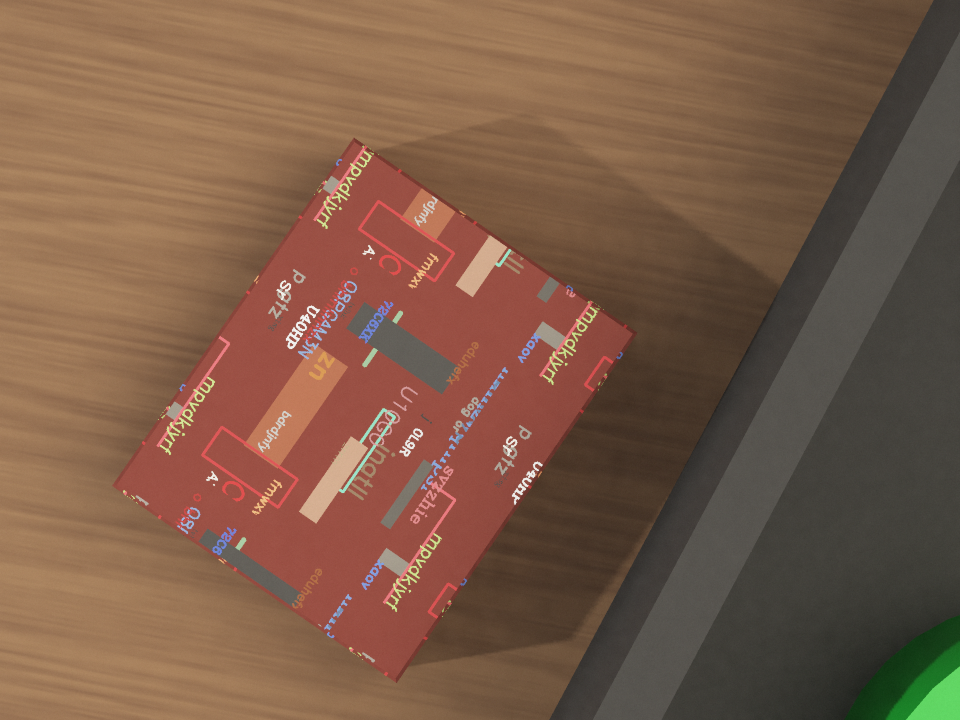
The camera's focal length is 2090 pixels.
nearer of the point at 300,87 and the point at 904,189	The point at 904,189
the box located at 375,410 camera distance	17.6 in
the point at 463,337 depth (from camera)	17.6 in
distance camera to the point at 414,591	17.5 in
camera depth of the point at 578,511	18.7 in
the point at 785,307 camera depth	17.5 in
the point at 935,55 camera distance	16.5 in
